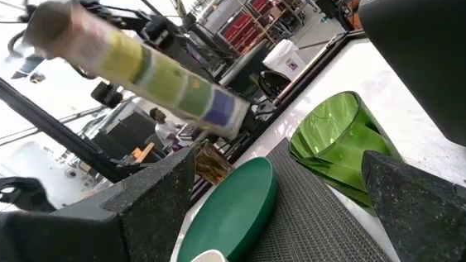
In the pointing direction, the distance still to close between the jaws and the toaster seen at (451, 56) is 3 in.
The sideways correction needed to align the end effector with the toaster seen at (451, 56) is 5 in to the right.
